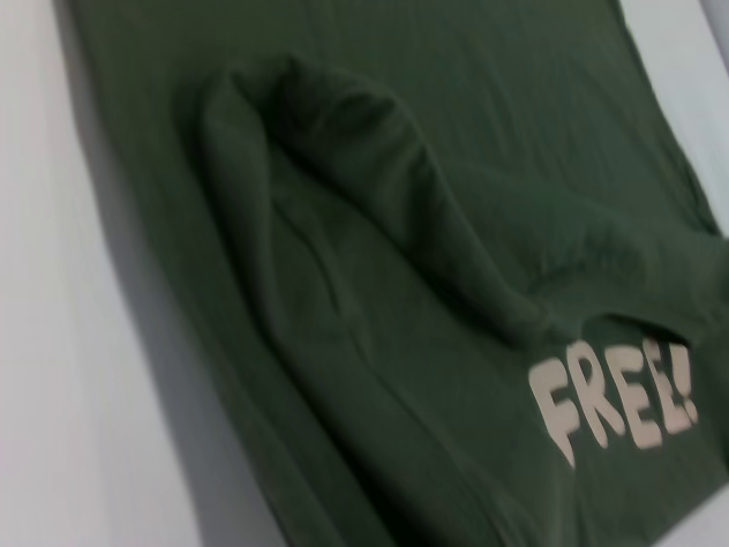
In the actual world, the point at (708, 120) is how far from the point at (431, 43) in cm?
roughly 46.0 centimetres
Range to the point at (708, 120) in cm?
roughly 70.3 centimetres
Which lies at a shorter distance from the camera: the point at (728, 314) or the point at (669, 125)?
the point at (728, 314)
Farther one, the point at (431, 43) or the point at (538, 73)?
the point at (538, 73)
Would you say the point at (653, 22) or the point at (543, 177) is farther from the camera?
the point at (653, 22)
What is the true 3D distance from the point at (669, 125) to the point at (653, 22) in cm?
roughly 14.1 centimetres
